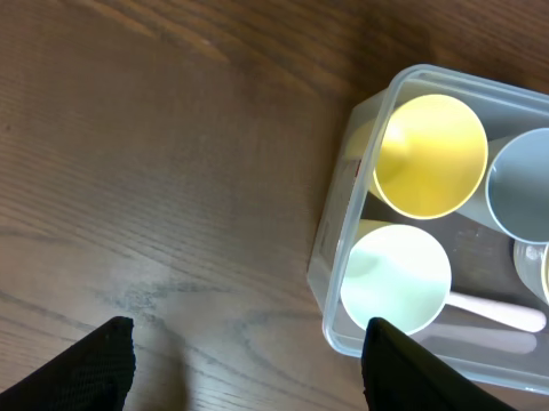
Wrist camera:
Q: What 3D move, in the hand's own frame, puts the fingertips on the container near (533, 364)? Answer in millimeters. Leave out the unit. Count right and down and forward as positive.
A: 232, 172, 138
